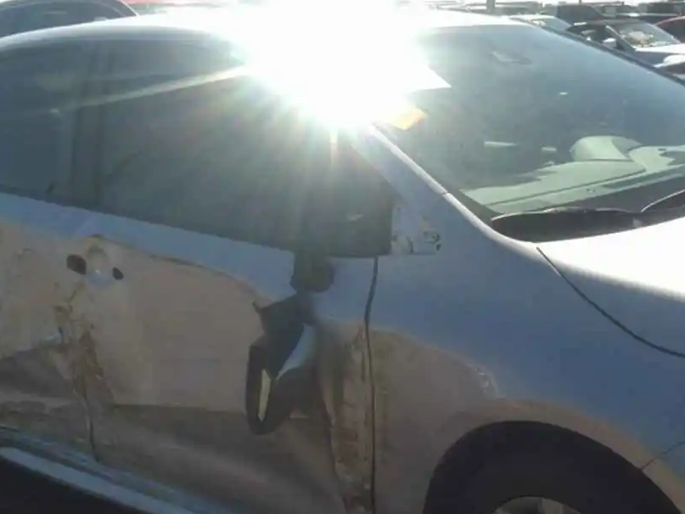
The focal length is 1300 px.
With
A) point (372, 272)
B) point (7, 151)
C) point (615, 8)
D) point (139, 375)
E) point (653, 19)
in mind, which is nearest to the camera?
point (372, 272)

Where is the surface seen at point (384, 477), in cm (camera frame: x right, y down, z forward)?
(10, 50, 294)

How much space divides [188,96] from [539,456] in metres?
1.58

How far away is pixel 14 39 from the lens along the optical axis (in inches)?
177

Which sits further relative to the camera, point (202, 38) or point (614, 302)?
point (202, 38)

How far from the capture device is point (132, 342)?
355 cm

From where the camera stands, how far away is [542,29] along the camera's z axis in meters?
4.29

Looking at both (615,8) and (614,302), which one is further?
(615,8)

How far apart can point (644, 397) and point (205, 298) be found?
51.1 inches

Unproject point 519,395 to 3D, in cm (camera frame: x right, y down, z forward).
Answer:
(35, 28, 258)

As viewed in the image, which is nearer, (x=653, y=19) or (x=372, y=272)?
(x=372, y=272)

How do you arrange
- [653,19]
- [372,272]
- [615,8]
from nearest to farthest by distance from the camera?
[372,272] < [653,19] < [615,8]

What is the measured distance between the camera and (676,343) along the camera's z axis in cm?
243

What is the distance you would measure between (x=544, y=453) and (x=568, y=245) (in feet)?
1.55

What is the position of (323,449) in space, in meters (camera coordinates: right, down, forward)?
(-0.04, 0.45, 3.06)

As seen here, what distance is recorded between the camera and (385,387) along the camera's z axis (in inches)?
114

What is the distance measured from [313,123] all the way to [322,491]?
0.90m

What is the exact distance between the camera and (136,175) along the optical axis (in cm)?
368

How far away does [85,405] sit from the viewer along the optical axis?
12.5 feet

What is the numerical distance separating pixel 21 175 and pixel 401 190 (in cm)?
157

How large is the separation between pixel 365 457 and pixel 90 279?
3.59ft

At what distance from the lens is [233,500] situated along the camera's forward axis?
3.37 m

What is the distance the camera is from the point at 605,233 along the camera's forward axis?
2.85 meters
